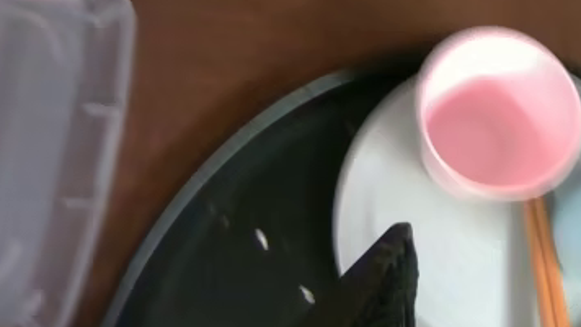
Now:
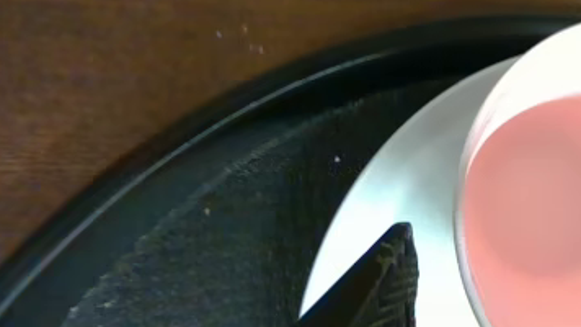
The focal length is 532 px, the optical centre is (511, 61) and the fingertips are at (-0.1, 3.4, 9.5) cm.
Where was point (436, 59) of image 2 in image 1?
[405, 67]
